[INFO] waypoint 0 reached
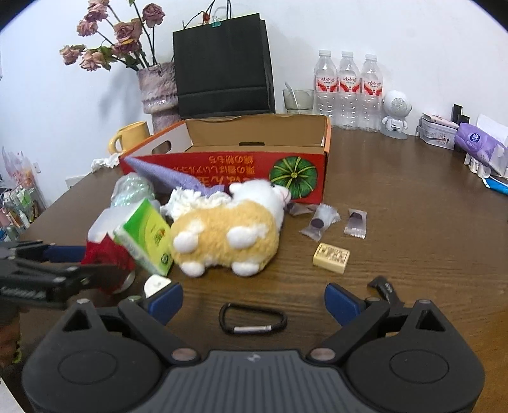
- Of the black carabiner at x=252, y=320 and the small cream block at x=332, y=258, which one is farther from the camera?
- the small cream block
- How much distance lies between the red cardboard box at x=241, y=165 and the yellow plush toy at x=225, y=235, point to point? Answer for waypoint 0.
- roughly 12.8 centimetres
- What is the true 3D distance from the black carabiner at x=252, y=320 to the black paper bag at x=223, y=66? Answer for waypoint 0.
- roughly 58.1 centimetres
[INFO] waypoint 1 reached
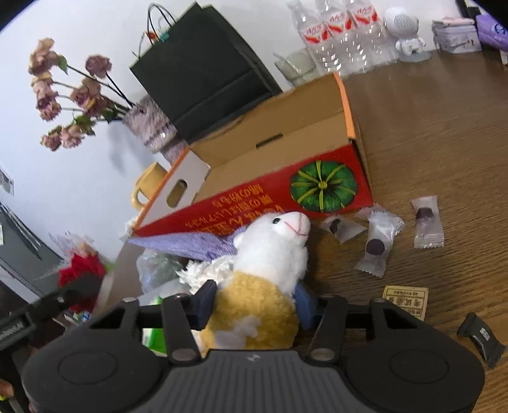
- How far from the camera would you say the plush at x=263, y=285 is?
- roughly 12.6 centimetres
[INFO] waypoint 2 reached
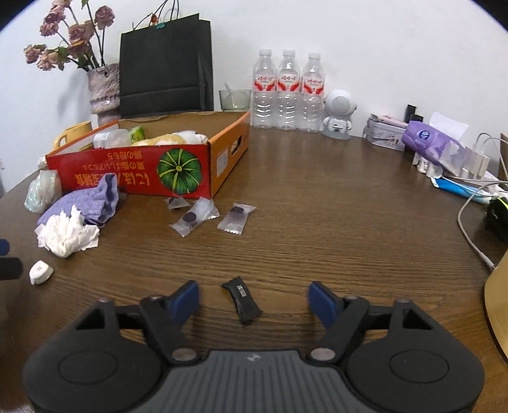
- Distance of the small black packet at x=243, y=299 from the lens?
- roughly 16.2 centimetres
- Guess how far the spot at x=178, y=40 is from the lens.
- roughly 42.1 centimetres
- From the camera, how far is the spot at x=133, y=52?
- roughly 44.0 centimetres
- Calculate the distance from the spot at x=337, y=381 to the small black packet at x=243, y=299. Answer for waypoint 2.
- roughly 12.2 centimetres
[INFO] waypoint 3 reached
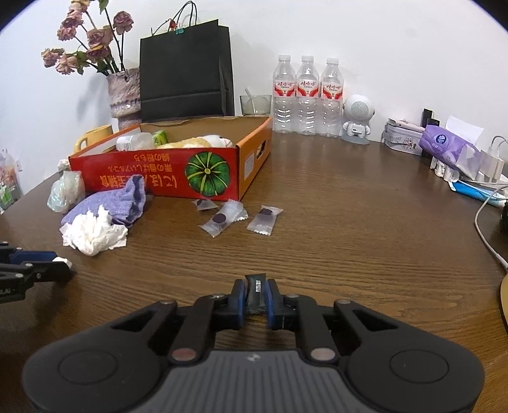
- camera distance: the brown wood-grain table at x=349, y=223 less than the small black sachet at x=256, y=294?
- no
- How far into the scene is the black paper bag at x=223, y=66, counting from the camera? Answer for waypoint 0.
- roughly 49.4 centimetres
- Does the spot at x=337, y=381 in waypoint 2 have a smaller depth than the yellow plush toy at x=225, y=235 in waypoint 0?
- yes
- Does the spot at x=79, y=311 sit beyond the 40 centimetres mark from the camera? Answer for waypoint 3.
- no
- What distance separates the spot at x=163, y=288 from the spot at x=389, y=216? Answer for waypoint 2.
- roughly 26.6 centimetres
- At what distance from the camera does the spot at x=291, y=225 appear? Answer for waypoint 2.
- roughly 24.3 centimetres
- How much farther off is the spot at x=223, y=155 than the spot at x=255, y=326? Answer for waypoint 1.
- roughly 35.0 centimetres
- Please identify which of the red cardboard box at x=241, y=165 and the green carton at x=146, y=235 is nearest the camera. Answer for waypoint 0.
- the green carton
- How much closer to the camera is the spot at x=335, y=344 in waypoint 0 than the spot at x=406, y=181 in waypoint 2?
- 30.1 centimetres
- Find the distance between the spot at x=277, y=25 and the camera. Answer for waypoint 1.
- roughly 39.9 centimetres
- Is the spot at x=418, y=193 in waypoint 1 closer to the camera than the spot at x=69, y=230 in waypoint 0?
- yes
